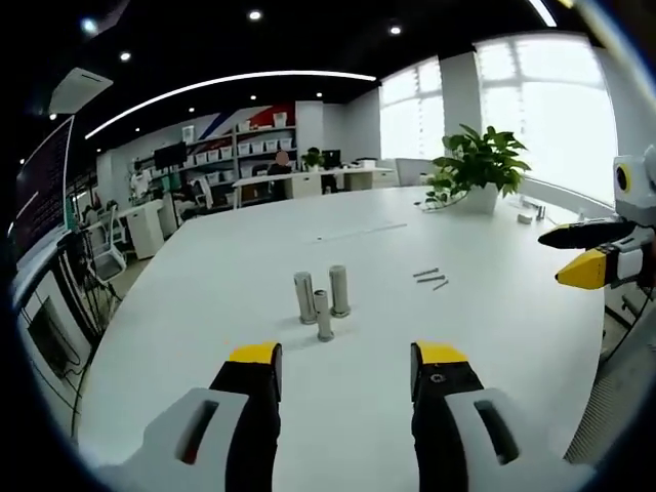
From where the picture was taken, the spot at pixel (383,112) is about 3.96 m away.
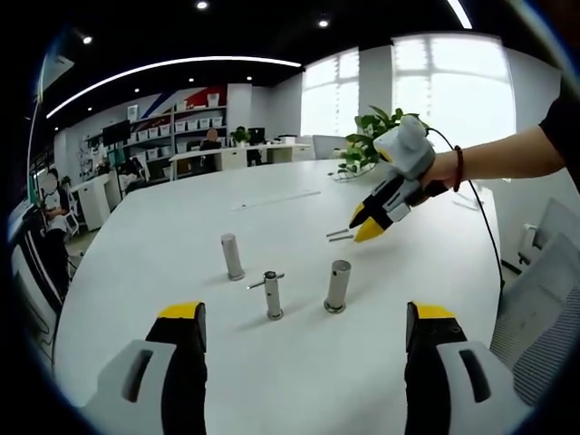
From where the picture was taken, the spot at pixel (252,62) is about 3.66 m away.
